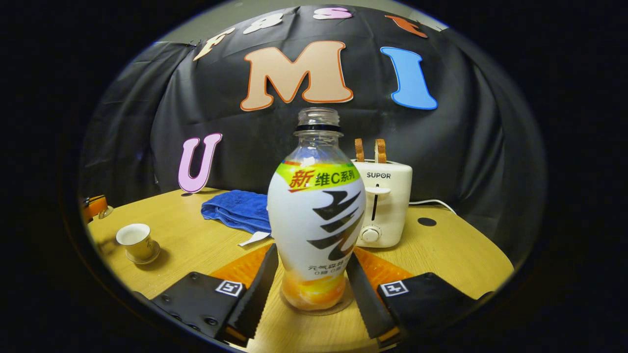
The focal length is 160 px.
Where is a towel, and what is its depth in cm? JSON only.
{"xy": [236, 206], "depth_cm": 41.2}
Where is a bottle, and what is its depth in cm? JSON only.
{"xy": [317, 194], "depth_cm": 7.9}
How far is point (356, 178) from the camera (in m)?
0.091
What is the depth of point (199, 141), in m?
0.651
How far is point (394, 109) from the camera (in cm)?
42.1
